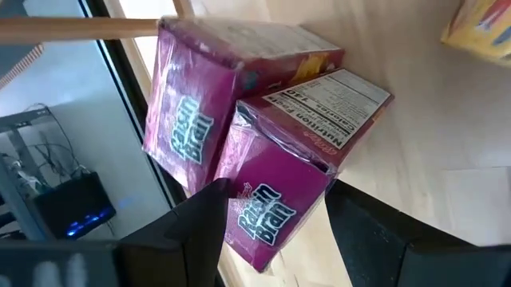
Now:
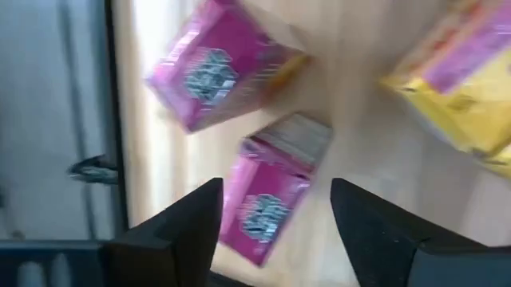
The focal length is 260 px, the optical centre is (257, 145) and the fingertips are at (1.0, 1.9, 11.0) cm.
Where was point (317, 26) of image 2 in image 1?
[332, 12]
